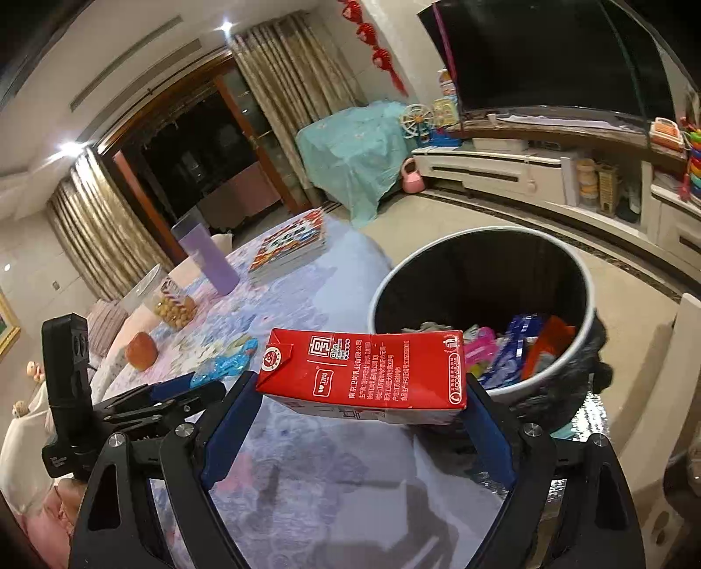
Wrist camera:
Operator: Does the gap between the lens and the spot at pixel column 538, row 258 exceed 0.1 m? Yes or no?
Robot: yes
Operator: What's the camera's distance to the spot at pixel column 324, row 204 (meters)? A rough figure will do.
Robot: Looks like 2.6 m.
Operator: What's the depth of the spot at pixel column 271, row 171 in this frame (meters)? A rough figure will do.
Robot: Roughly 2.5 m from the viewpoint.
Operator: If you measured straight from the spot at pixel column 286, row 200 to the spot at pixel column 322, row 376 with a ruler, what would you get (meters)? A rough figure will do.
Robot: I get 2.9 m.
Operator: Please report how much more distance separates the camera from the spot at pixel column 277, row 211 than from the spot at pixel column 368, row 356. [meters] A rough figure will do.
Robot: Close to 3.3 m.
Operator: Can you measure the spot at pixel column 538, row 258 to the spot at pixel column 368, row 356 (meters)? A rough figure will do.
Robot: Estimated: 0.2 m.
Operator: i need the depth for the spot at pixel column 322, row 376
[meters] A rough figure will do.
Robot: I'd estimate 0.1 m.
